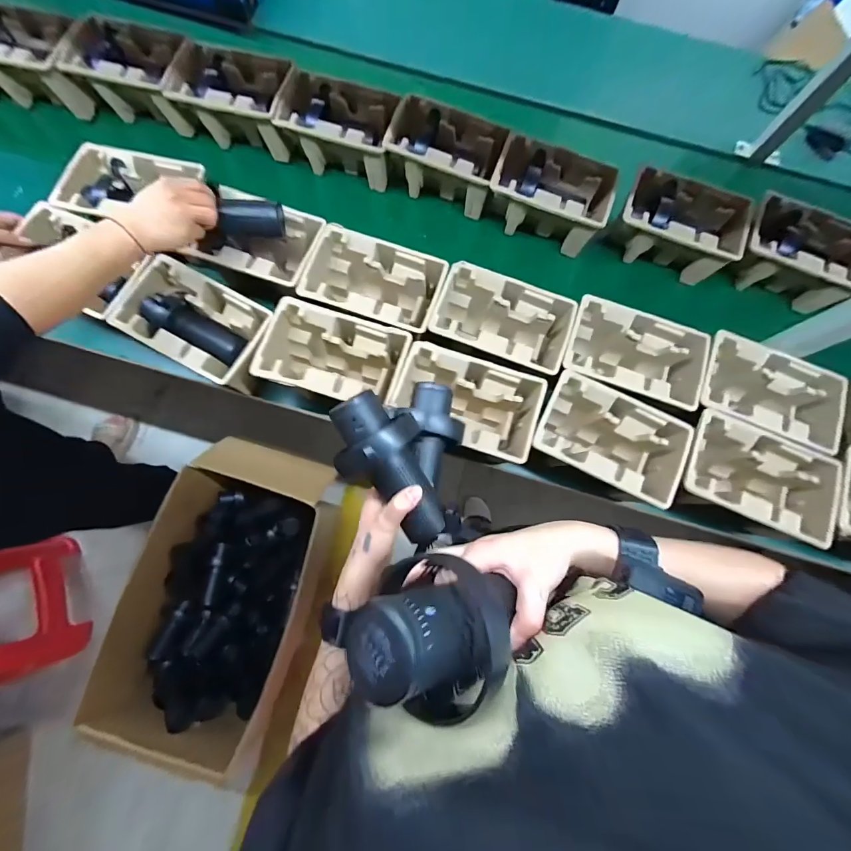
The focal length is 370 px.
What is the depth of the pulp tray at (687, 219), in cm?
72.2
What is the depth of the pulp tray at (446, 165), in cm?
74.7
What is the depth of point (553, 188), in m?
0.684
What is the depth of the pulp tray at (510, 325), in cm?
65.9
